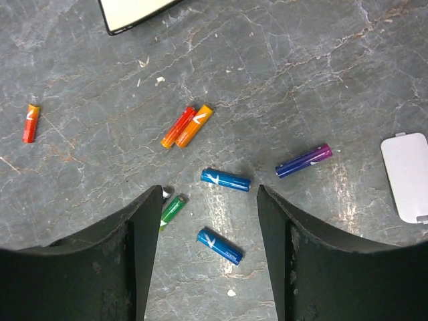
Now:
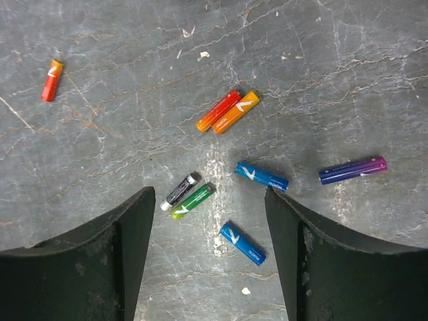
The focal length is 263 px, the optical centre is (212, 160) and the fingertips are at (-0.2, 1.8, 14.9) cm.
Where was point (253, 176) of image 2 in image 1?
[217, 180]
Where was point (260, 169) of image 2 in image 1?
[224, 173]
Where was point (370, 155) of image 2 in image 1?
[317, 144]
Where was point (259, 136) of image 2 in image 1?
[218, 144]
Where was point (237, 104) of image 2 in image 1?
[194, 118]
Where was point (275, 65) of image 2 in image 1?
[221, 78]
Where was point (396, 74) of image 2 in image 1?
[325, 70]
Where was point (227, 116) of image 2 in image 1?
[186, 130]
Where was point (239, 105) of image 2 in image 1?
[195, 119]
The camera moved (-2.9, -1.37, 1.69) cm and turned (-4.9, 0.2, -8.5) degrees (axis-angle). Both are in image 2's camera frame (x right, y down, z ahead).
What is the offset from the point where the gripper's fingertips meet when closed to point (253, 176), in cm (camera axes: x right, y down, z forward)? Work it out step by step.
Match in image 1: (217, 180)
Lens distortion: small
Without the rotation = (217, 180) rotated by (4.9, -0.2, 8.5) degrees = (215, 158)
Parallax in x = 215 - 253 = -38 px
Pixels from centre = 215 - 212 = 3 px
Depth = (focal length * move right - pixels from centre * move ahead) / parallax = (263 * (-2.9) - 3 * 1.69) / (-38) = (-762.7 - 5.07) / (-38) = -767.77 / (-38) = 20.2 cm
Right of the camera = (x - centre x) * depth / focal length = (253 - 212) * 20.2 / 263 = 3.1 cm
Down from the camera = (y - centre y) * depth / focal length = (176 - 160) * 20.2 / 263 = 1.2 cm
Offset = (right, down, depth) - fingertips = (3.1, 1.2, 20.2) - (-0.2, 1.8, 14.9) = (3.3, -0.6, 5.3) cm
Would the fingertips close on that exact spot? no
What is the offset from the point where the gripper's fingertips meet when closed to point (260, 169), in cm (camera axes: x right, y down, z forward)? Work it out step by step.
Match in image 1: (224, 173)
Lens distortion: small
Without the rotation = (224, 173) rotated by (4.9, -0.2, 8.5) degrees = (223, 152)
Parallax in x = 223 - 260 = -37 px
Pixels from centre = 223 - 212 = 11 px
Depth = (focal length * move right - pixels from centre * move ahead) / parallax = (263 * (-2.9) - 11 * 1.69) / (-37) = (-762.7 - 18.59) / (-37) = -781.29 / (-37) = 21.1 cm
Right of the camera = (x - centre x) * depth / focal length = (260 - 212) * 21.1 / 263 = 3.9 cm
Down from the camera = (y - centre y) * depth / focal length = (169 - 160) * 21.1 / 263 = 0.7 cm
Offset = (right, down, depth) - fingertips = (3.9, 0.7, 21.1) - (-0.2, 1.8, 14.9) = (4.1, -1.1, 6.2) cm
Would the fingertips close on that exact spot? no
